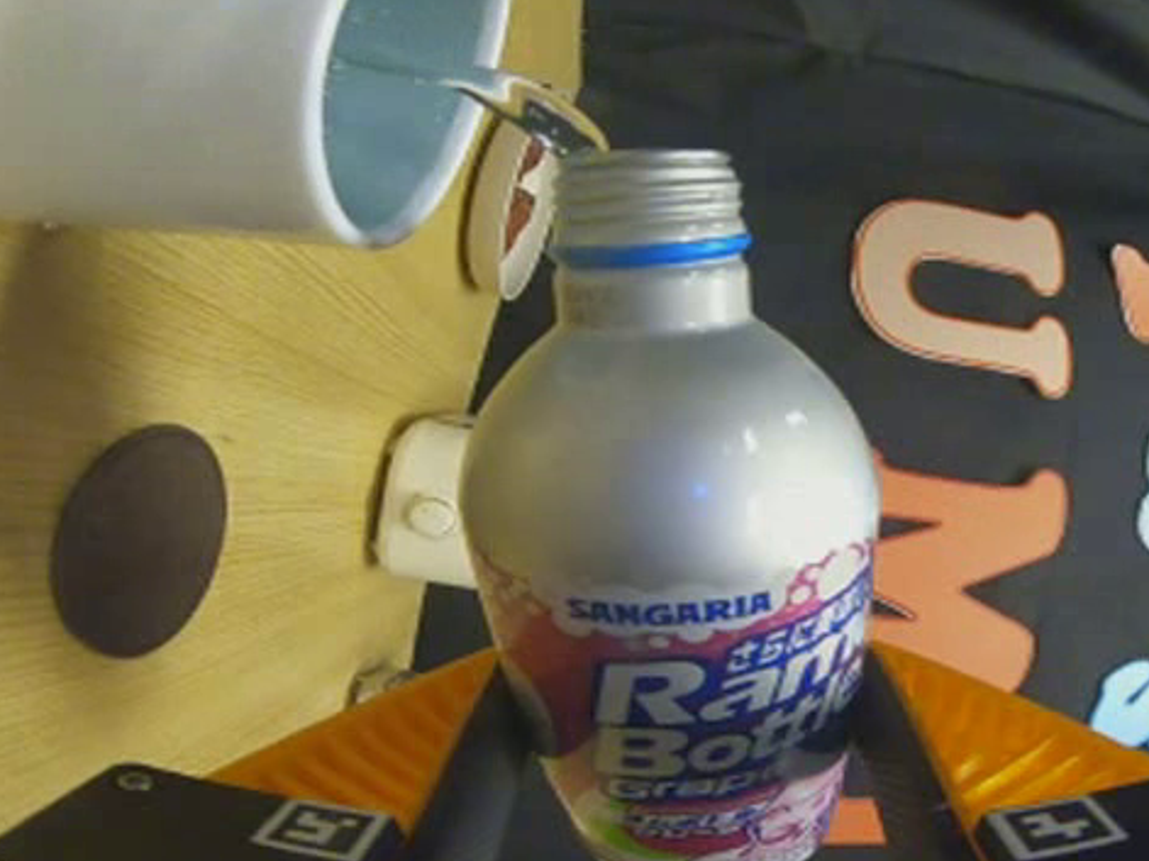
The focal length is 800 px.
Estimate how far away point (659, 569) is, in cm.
9.6
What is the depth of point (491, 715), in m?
0.118
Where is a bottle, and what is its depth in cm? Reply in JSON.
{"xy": [664, 447], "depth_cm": 9.7}
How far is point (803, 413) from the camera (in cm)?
10.6
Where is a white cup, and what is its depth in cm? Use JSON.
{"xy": [132, 45], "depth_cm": 7.5}
